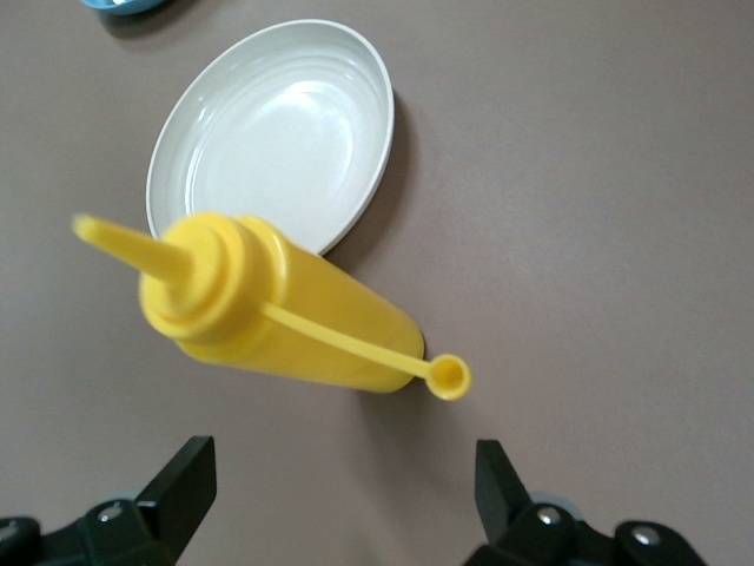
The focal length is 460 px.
The horizontal and vertical correction to target the bottle is 3 cm left and 6 cm up.
The bottle has a depth from the camera of 12 cm.
